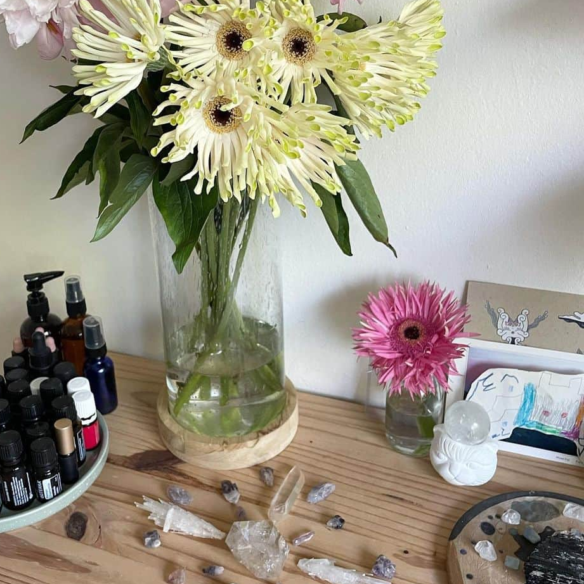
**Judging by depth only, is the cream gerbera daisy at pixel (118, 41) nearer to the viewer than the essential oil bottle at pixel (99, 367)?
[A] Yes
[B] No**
A

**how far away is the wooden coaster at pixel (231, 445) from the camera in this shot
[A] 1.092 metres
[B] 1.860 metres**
A

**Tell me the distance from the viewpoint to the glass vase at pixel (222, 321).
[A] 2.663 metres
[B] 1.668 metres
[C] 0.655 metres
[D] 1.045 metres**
D

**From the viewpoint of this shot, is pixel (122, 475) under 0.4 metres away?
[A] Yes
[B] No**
B

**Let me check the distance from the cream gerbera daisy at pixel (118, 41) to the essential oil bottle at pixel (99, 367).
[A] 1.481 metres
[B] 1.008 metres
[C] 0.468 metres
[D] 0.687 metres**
C

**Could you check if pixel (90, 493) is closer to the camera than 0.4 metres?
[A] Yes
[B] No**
B

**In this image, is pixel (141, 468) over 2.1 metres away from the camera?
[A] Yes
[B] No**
B

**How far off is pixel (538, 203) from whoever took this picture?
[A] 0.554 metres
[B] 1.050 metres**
B

